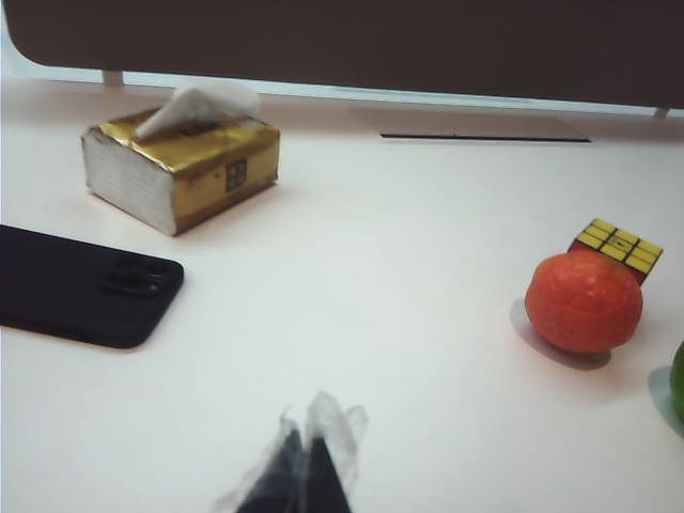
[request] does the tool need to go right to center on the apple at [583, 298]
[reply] Yes
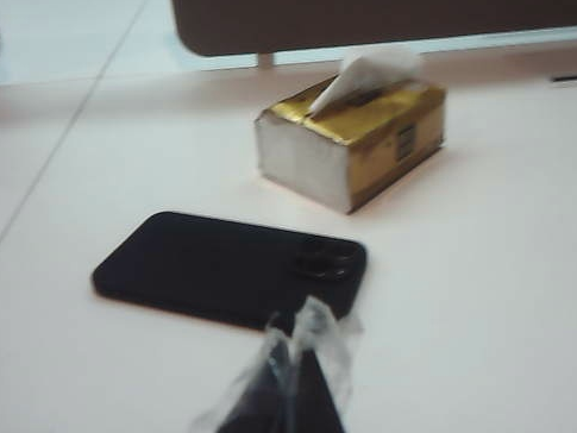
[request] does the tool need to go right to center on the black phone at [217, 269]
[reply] No
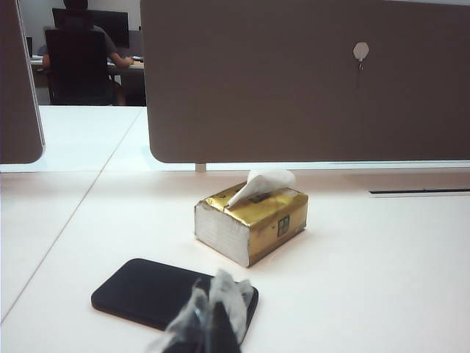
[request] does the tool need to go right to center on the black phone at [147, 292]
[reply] No
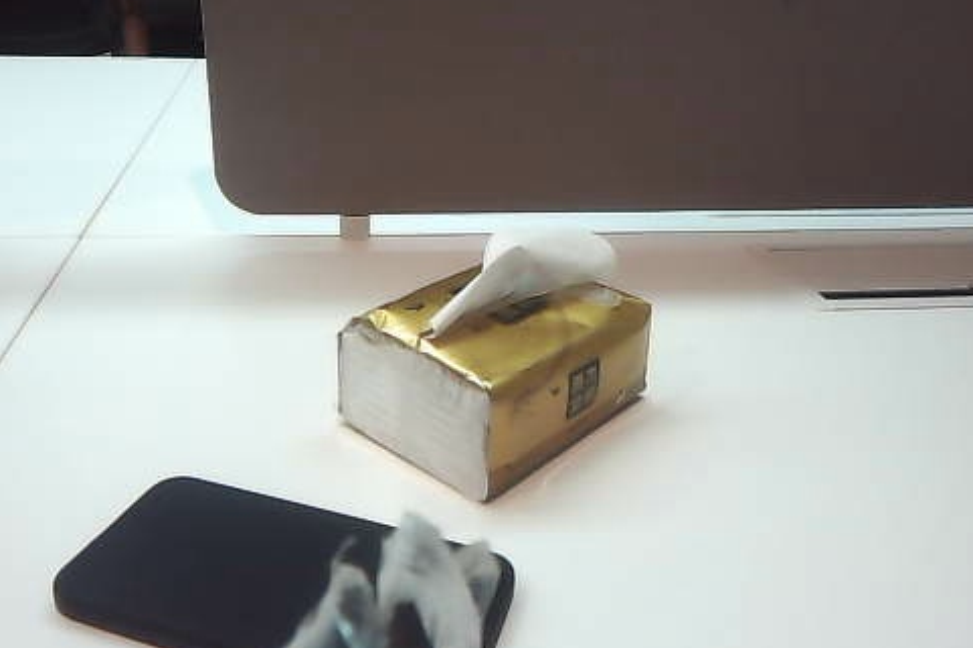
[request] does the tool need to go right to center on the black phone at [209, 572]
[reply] No
